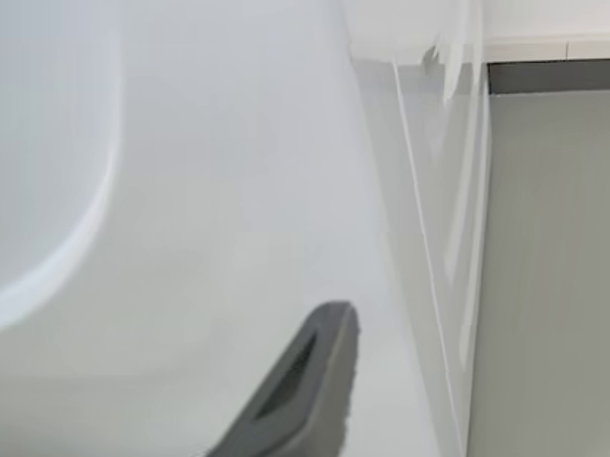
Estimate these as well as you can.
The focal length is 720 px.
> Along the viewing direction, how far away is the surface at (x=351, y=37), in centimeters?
About 24.2 cm.
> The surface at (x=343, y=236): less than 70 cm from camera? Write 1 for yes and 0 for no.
1
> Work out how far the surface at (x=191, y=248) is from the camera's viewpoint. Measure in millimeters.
About 321 mm.
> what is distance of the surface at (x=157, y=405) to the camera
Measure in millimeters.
About 421 mm.
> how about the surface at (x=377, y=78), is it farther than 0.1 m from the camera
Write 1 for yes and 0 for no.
1
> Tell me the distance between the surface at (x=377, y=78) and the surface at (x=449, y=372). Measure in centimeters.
About 21.9 cm.
